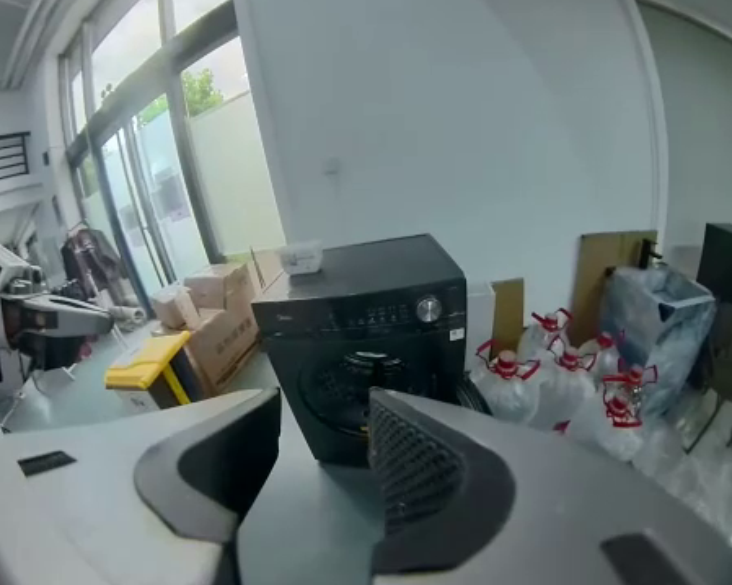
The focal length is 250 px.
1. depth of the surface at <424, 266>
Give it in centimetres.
71.1 cm
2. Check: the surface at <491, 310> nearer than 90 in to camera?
yes
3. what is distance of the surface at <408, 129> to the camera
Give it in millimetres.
1079 mm
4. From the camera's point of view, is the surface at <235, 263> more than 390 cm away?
no
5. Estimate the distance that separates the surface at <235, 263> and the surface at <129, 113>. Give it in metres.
2.049 m
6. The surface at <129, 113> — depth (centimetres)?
135.6 cm
